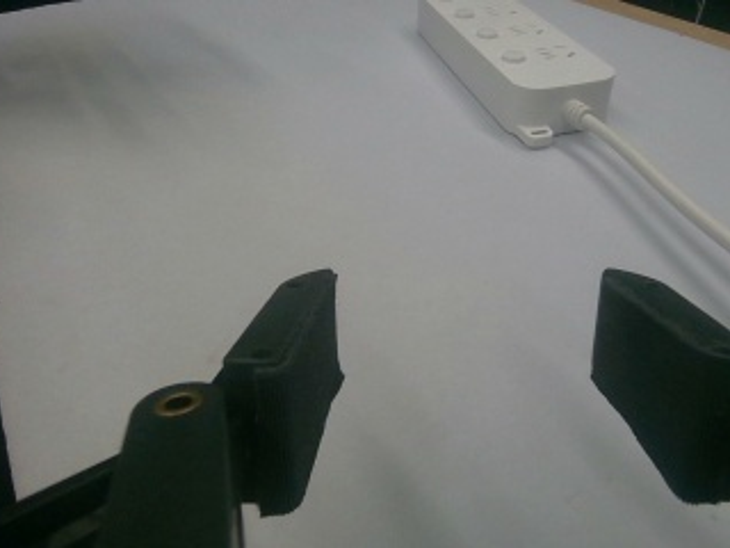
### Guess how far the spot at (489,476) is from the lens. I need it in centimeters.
14.7 cm

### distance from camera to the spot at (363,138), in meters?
0.294 m

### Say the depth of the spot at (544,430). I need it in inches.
6.1 in

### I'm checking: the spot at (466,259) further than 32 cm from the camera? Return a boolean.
false

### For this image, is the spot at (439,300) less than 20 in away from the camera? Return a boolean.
true

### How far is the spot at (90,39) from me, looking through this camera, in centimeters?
42.2 cm

